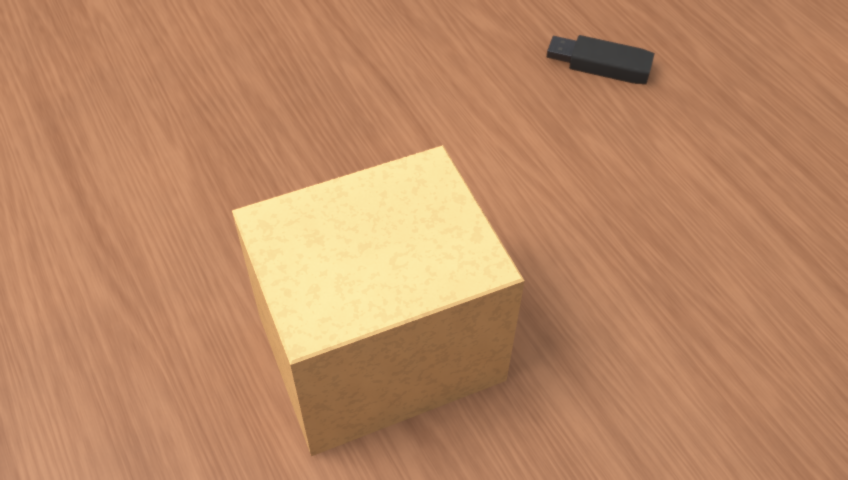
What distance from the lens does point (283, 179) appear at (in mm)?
376

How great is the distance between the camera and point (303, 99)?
0.405 m

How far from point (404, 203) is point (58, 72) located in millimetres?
224

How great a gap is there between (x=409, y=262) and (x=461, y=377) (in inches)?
2.12

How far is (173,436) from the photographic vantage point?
0.997 ft

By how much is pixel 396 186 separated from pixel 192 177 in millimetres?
127

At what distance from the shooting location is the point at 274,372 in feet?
1.048

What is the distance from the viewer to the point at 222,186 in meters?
0.373

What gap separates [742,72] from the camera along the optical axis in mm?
420

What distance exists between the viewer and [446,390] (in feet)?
0.994

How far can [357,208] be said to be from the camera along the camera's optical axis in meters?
0.282

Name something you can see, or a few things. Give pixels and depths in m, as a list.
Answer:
- box [380,295]: 0.261 m

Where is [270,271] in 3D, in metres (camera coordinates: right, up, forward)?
(-0.047, -0.010, 0.266)

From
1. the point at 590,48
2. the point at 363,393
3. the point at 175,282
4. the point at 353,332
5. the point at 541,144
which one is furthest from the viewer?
the point at 590,48

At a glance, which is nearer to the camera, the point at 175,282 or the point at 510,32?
the point at 175,282

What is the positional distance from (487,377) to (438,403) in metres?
0.020

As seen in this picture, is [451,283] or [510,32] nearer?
[451,283]

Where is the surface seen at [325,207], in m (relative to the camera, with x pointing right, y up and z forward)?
(-0.032, 0.010, 0.282)
